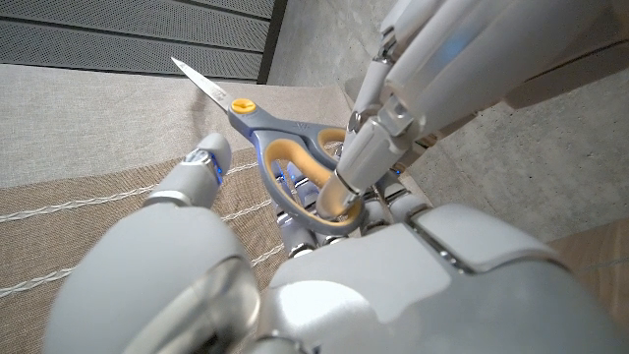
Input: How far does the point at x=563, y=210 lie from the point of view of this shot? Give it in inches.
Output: Approximately 22.3 inches.
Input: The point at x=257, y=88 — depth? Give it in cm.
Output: Approximately 76.2 centimetres.
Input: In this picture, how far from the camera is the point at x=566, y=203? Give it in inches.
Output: Approximately 22.1 inches.
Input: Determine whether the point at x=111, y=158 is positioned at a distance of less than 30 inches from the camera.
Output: Yes.
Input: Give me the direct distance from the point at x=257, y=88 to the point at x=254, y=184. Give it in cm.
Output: Approximately 36.5 centimetres.
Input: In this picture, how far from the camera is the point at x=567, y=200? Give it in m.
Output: Approximately 0.559 metres.
